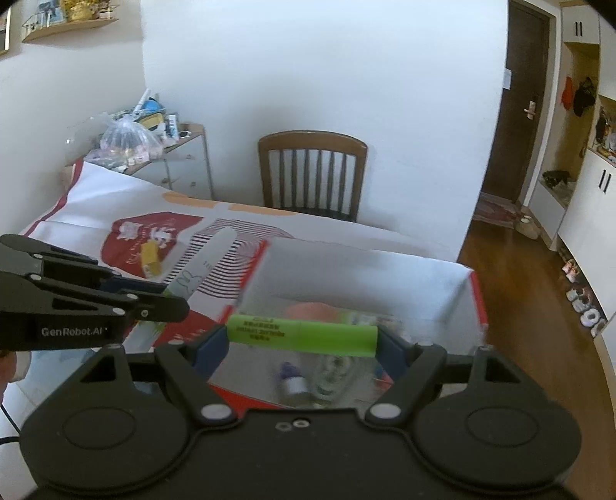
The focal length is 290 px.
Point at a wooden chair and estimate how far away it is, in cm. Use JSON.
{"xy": [312, 173], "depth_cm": 120.8}
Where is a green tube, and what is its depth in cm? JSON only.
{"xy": [302, 334], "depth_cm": 13.0}
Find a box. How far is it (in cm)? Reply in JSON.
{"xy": [476, 304], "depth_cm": 28.3}
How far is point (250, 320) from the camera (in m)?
0.14
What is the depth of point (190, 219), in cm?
60.2
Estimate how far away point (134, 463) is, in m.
0.04
